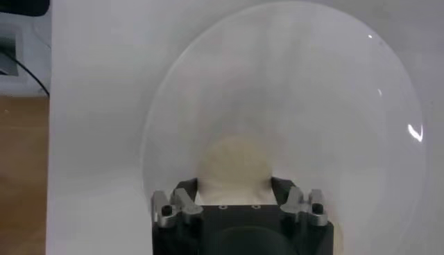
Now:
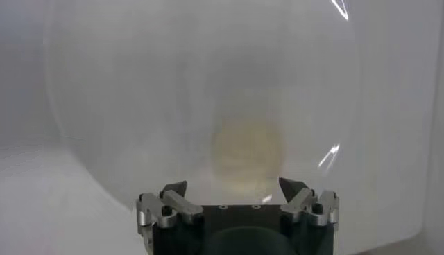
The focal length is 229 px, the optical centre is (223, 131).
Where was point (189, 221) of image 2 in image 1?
on the gripper
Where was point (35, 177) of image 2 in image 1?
[118, 243]
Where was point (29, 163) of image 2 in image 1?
[114, 231]
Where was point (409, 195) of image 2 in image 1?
out of view
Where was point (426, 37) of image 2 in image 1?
out of view
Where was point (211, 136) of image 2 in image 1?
hidden
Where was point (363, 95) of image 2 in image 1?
[429, 175]
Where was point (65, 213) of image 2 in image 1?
out of view
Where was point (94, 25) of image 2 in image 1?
[182, 114]
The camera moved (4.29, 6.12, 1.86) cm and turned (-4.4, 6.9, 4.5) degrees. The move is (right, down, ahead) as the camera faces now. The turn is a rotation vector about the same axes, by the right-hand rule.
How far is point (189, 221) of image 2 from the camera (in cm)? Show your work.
Same point in image 1: it moves with the camera, so can't triangulate
Depth by eye ~ 14.3 cm
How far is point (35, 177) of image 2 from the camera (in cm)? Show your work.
Same point in image 1: (118, 243)
Lens distortion: small
Without the rotation = (118, 243) rotated by (4.4, -6.9, -4.5) degrees = (96, 237)
Disparity in x = 96 - 35 = 61 px
Pixels from centre = 96 - 223 = -127 px
Depth = (focal length * move right - pixels from centre * move ahead) / disparity = (229 * 4.29 - (-127) * 1.86) / 61 = (982.41 - (-236.22)) / 61 = 1218.63 / 61 = 20.0 cm
